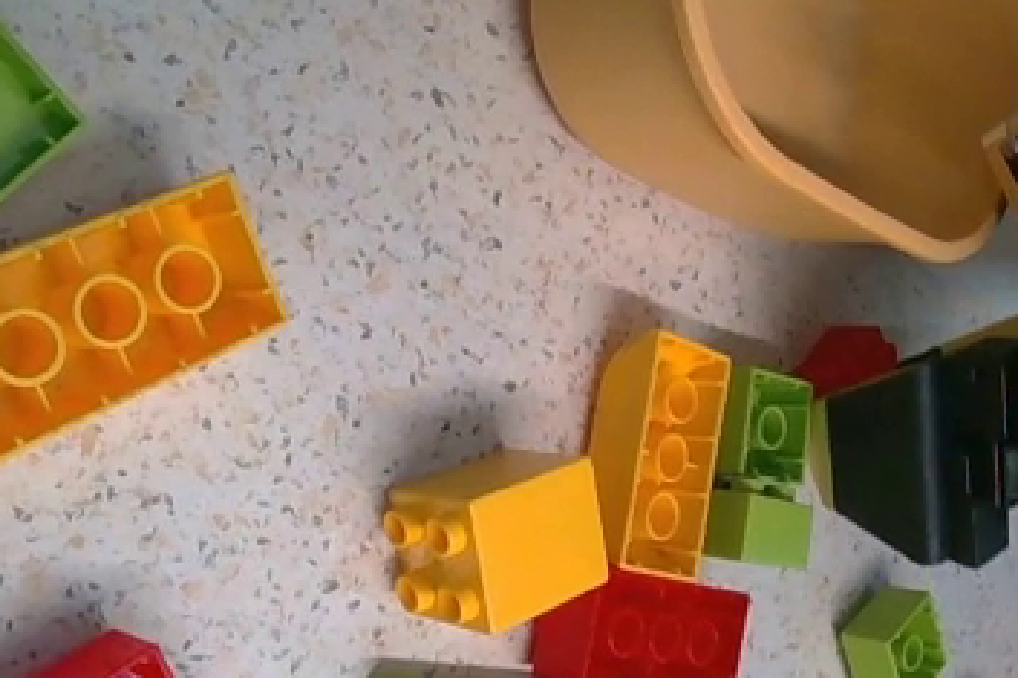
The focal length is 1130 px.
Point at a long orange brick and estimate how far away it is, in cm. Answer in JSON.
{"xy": [82, 313], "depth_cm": 19.8}
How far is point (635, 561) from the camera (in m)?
0.299
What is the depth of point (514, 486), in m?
0.252
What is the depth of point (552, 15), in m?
0.273
